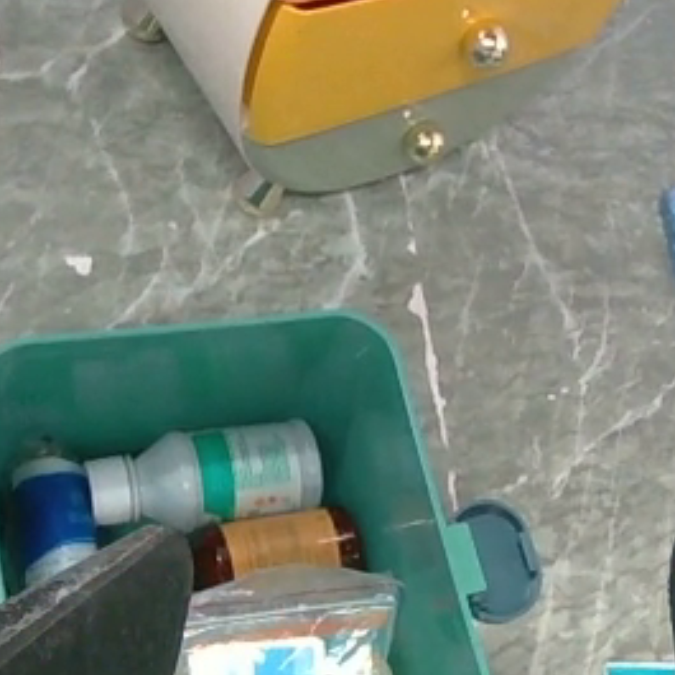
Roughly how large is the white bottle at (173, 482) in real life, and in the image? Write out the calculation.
True size ≈ 9.6 cm
Edge pixels: (93, 498), (316, 456)
Size in the image = √((316 − 93)² + (498 − 456)²) = 227 px
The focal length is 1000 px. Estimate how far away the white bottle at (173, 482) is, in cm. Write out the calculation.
Distance from the camera = focal length × true size / size in the image = 1000 × 9.6 / 227 = 42.3 cm
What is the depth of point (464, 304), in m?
0.572
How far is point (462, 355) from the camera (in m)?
0.558
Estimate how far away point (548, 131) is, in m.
0.650
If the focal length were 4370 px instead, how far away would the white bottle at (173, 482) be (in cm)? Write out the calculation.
Distance from the camera = focal length × true size / size in the image = 4370 × 9.6 / 227 = 184.8 cm
